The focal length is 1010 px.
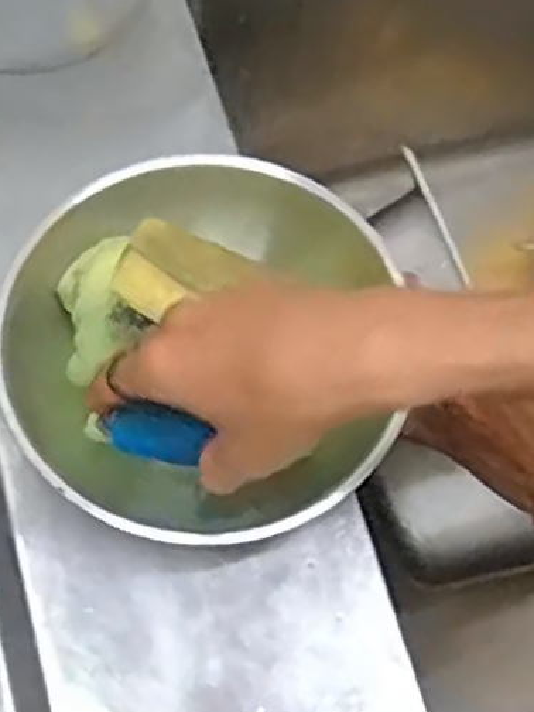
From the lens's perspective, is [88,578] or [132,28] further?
[132,28]

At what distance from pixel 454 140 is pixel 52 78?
47.9 cm

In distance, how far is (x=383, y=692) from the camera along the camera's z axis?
0.489m

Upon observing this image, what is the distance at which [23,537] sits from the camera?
0.503 m

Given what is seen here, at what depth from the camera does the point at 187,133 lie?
651 millimetres

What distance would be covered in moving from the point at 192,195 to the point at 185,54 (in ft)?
0.520

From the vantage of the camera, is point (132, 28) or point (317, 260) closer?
point (317, 260)

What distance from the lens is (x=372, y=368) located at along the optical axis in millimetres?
335

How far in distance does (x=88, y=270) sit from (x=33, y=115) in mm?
159

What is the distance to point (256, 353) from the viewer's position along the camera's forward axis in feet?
1.152

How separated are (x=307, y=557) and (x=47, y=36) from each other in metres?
0.353

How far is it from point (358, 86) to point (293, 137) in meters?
0.080

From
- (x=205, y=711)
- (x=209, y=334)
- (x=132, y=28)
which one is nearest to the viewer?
(x=209, y=334)

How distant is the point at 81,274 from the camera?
51.7cm

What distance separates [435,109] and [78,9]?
1.429 ft

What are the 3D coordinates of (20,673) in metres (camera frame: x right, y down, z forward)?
(-0.118, 0.152, 0.465)

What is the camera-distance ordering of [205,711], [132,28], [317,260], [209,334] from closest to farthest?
[209,334], [205,711], [317,260], [132,28]

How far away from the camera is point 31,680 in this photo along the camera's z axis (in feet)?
1.528

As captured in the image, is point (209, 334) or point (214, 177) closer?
point (209, 334)

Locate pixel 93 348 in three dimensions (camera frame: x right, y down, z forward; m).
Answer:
(-0.086, -0.004, 0.494)

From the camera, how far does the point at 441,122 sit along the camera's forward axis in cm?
97.6

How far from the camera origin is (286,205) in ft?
1.727

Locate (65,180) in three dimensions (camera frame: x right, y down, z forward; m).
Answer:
(-0.127, -0.110, 0.628)
